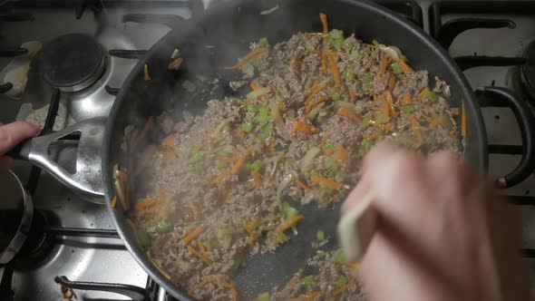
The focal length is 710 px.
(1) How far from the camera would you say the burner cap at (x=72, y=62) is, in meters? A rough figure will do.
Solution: ~0.71m
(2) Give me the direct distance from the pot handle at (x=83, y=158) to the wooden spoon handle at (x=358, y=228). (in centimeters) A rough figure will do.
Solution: ~32cm
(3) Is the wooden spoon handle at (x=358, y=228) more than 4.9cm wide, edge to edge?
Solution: no
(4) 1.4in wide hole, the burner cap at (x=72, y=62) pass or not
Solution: no
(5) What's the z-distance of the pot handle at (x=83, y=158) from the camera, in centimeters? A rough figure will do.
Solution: ~63cm
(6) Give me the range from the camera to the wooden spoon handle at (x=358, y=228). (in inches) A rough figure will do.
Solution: ~16in
